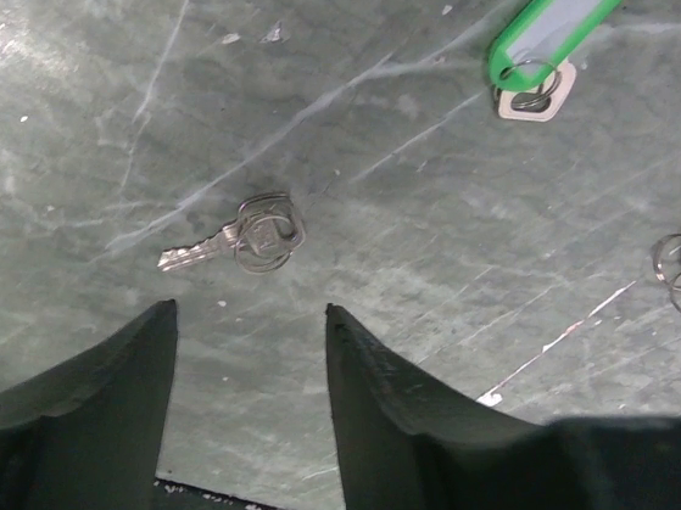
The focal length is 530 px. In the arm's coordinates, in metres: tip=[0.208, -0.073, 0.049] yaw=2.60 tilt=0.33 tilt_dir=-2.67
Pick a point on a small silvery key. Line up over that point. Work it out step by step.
Small silvery key: at (263, 235)
Spot straight below the gripper: (232, 231)
Error right in the picture ≈ 0.011 m
Error up in the picture ≈ -0.003 m
Picture right, in the arm's axes = (cos(yaw), sin(yaw)) = (cos(2.60), sin(2.60)) = (-0.857, 0.516)
Picture up, in the arm's axes = (-sin(yaw), cos(yaw)) = (-0.516, -0.857)
Move = error right × picture right + error up × picture up = 0.011 × (-0.857, 0.516) + (-0.003) × (-0.516, -0.857) = (-0.008, 0.008) m
New position = tip + move = (0.208, -0.073) + (-0.008, 0.008) = (0.200, -0.065) m
Distance to move = √((-0.008)² + 0.008²) = 0.011 m
Lined up already (within 0.02 m)? 0.011 < 0.02, so yes
